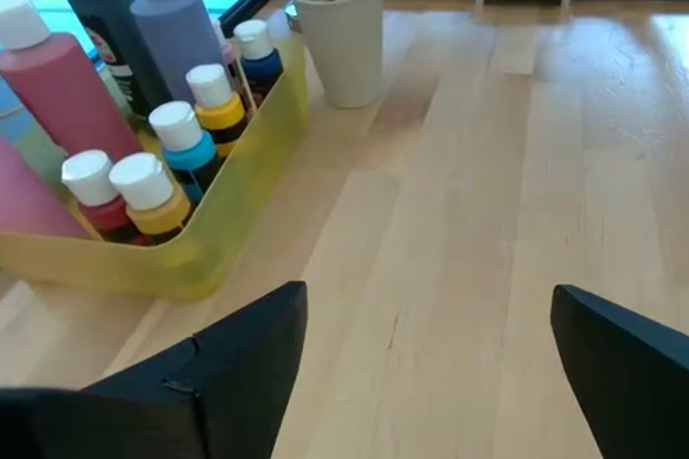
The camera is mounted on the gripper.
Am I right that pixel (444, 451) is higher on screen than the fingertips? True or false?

False.

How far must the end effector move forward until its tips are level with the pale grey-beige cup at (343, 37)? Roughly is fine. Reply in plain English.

The approach depth from the fingertips to the pale grey-beige cup at (343, 37) is about 33cm.

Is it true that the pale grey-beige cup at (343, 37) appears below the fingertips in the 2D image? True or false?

False.

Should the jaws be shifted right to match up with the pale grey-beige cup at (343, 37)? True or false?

False

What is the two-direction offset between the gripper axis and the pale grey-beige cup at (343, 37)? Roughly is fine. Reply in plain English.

Aligning the claw with the pale grey-beige cup at (343, 37) in the tool frame takes 5cm to the left and 7cm up.

